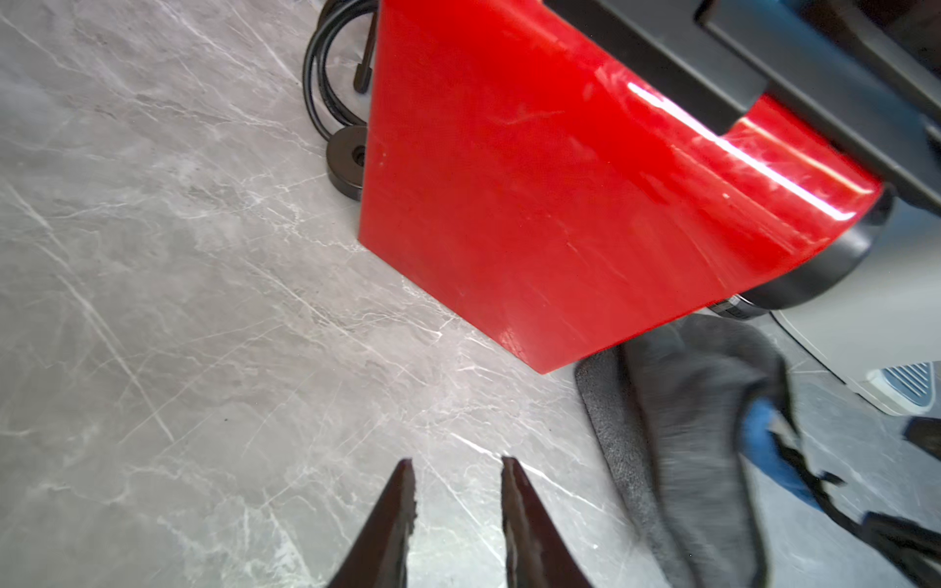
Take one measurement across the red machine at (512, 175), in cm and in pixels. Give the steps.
Actual span ~ 18.0 cm
Edge pixels: (370, 116), (768, 281)
Span in the image = sqrt((768 - 370)**2 + (281 - 116)**2) = 431 px
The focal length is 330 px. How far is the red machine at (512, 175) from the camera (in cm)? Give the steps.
Depth = focal length * actual span / span in the image = 330 * 18.0 / 431 = 13.8 cm
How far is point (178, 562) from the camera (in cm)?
17.2
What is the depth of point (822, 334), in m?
0.34
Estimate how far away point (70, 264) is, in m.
0.20
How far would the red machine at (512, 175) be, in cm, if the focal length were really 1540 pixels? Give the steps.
Depth = focal length * actual span / span in the image = 1540 * 18.0 / 431 = 64.3 cm
